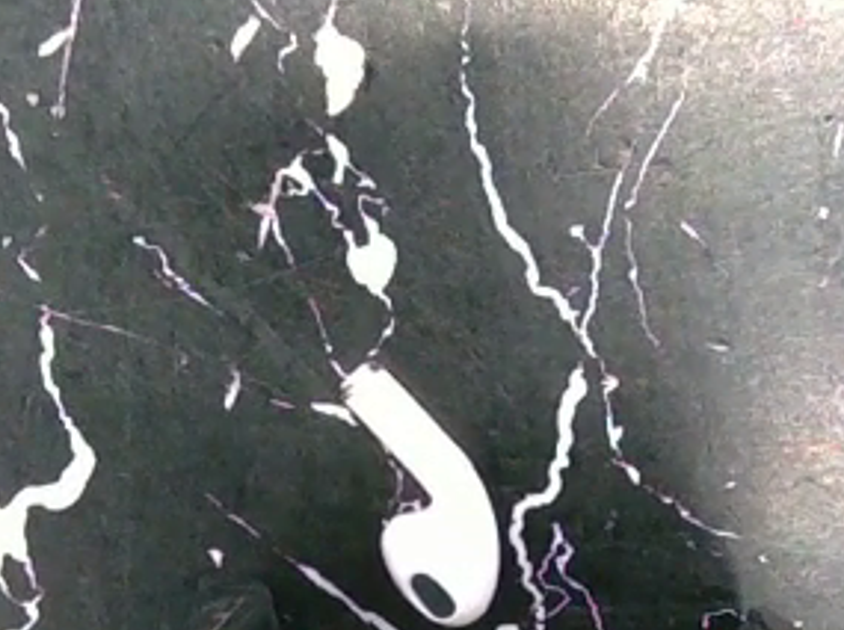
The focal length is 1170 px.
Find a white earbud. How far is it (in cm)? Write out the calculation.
Position in the image: (445, 542)
Edge pixels: (402, 385), (460, 623)
Size in the image = √((460 - 402)² + (623 - 385)²) = 245 px
Real size ≈ 3.0 cm
Depth = focal length · real size / size in the image = 1170 · 3.0 / 245 = 14.3 cm
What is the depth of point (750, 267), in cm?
14.0
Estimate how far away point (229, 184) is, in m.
0.14
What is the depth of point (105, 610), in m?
0.15
